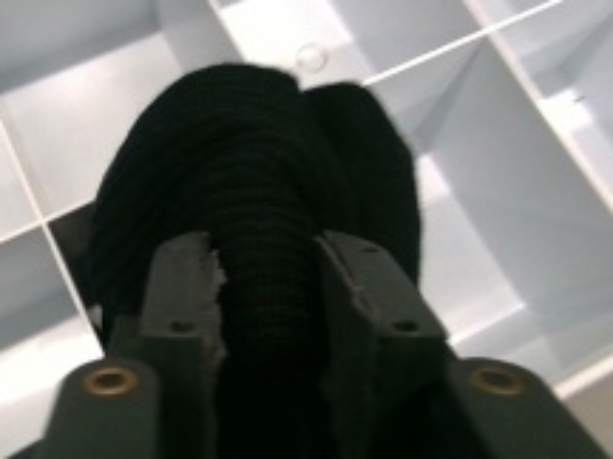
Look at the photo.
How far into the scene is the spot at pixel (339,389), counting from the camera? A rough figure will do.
approx. 9 cm
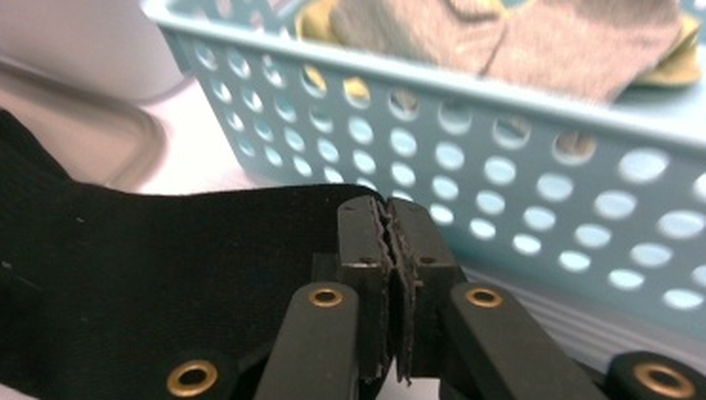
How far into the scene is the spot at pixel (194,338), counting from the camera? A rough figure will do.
approx. 12 cm
